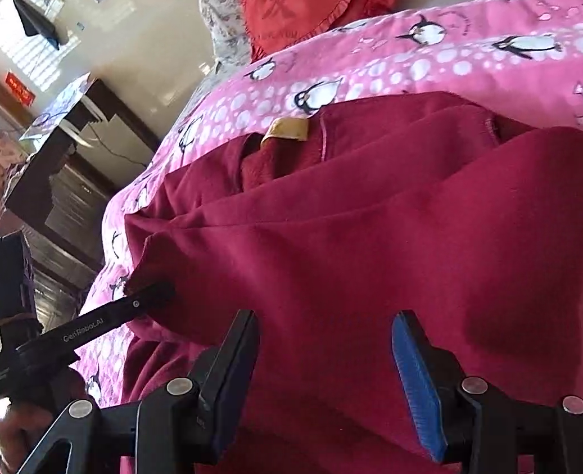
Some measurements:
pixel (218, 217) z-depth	29.3 cm
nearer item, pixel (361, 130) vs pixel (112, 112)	Pixel (361, 130)
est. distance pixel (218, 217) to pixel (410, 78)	19.4 cm
